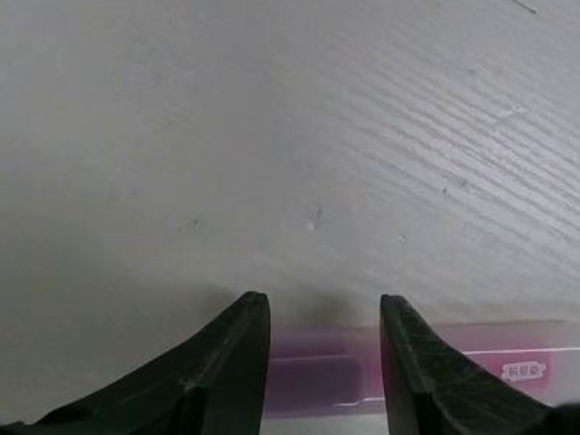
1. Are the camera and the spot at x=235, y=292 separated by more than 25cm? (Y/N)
N
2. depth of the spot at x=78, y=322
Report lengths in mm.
Roughly 167mm
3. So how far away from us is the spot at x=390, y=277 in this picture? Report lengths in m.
Roughly 0.171m
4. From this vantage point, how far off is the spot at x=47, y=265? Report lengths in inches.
Roughly 6.6in
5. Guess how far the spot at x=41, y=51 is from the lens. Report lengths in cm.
Roughly 16.8cm
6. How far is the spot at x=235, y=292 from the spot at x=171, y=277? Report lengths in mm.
Roughly 18mm
